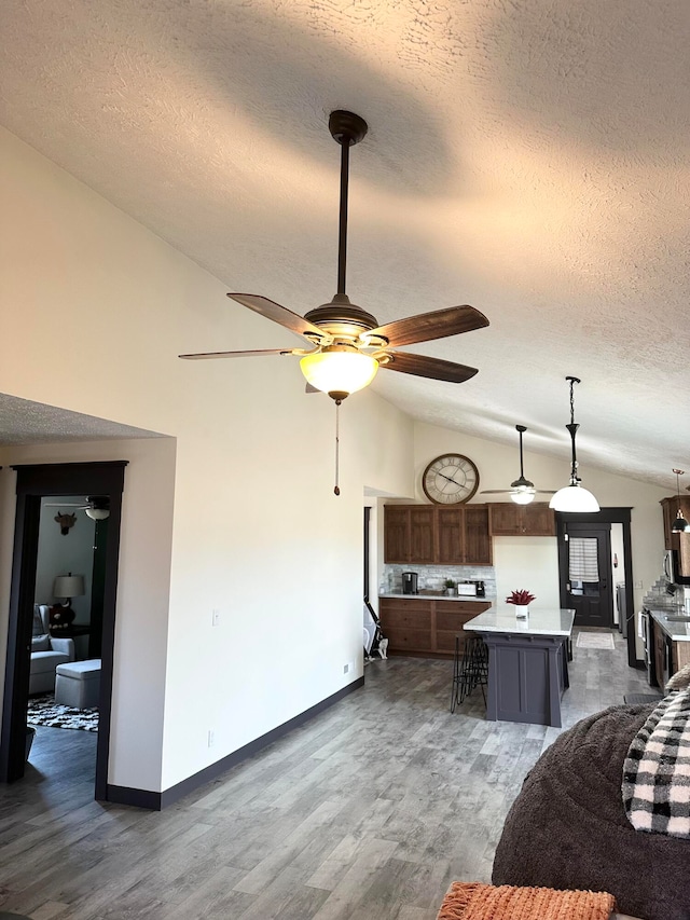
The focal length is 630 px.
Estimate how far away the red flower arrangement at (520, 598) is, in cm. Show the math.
Endpoints: (506, 598), (535, 598)
Physical size ≈ 28.8 cm
Size in the image = 535 − 506 = 29 px
Depth = focal length × physical size / size in the image = 630 × 28.8 / 29 = 625.7 cm
